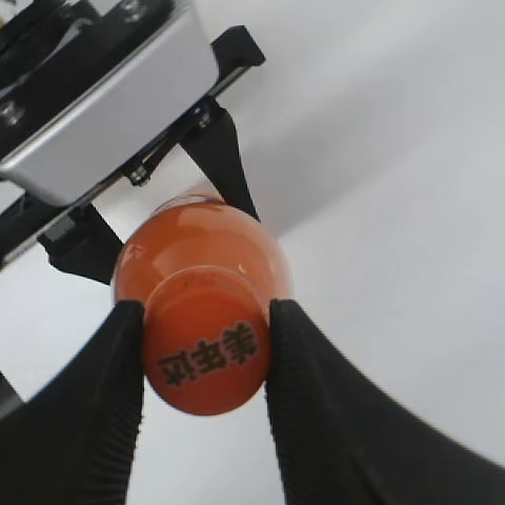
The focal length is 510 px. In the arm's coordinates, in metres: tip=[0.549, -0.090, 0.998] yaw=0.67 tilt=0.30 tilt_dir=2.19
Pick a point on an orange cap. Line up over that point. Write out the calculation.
Orange cap: pixel (205, 358)
Spot straight below the gripper: (207, 341)
Error right in the image ≈ -0.001 m
Error up in the image ≈ 0.000 m
Image right, in the arm's axes = (cos(yaw), sin(yaw)) = (cos(0.67), sin(0.67)) = (0.784, 0.621)
Image up, in the arm's axes = (-sin(yaw), cos(yaw)) = (-0.621, 0.784)
Move = error right × image right + error up × image up = -0.001 × (0.784, 0.621) + 0.000 × (-0.621, 0.784) = (-0.001, -0.001) m
New position = tip + move = (0.549, -0.090) + (-0.001, -0.001) = (0.548, -0.091) m
Length of the move = √((-0.001)² + (-0.001)²) = 0.001 m
Lined up before moving (within 0.02 m)? 0.001 < 0.02, so yes
